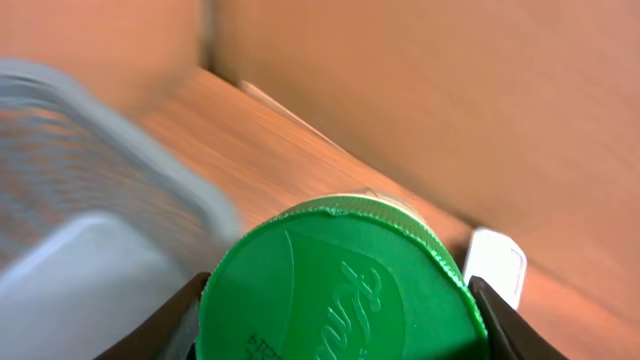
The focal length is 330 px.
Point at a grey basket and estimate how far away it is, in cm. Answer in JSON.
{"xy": [110, 213], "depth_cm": 50.5}
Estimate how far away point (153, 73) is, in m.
0.63
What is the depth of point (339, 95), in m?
0.61
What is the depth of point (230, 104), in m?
0.67
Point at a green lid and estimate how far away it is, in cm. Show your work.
Pixel: (336, 285)
Edges: (211, 277), (461, 277)
Span in pixels = 461 − 211 = 250 px
Real span ≈ 5.8 cm
Depth = focal length × real span / span in pixels = 330 × 5.8 / 250 = 7.7 cm
